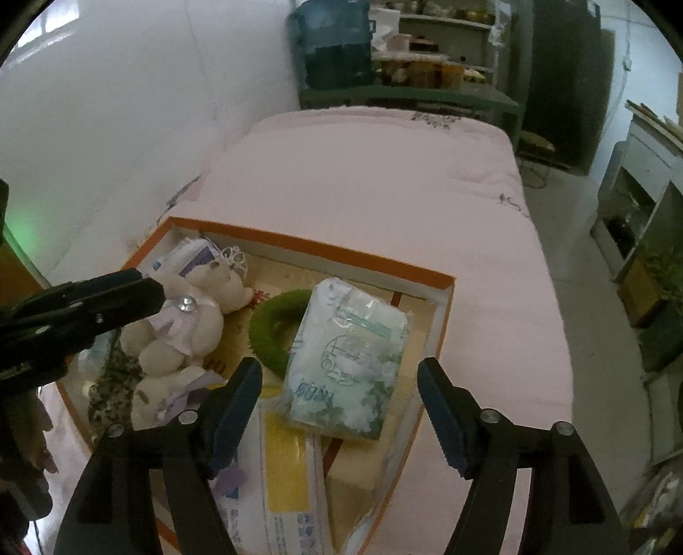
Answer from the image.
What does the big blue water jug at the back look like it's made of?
Clear blue plastic

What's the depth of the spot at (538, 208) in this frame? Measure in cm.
Approx. 113.4 centimetres

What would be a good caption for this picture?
Robot gripper over a box of odds and ends

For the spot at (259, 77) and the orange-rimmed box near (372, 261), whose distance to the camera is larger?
The spot at (259, 77)

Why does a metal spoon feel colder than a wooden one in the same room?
Metal conducts heat away from your hand faster than wood does.

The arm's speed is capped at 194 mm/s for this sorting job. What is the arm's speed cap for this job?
194 mm/s

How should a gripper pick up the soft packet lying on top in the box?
Gently, without squeezing hard

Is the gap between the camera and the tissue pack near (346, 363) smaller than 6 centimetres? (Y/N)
N

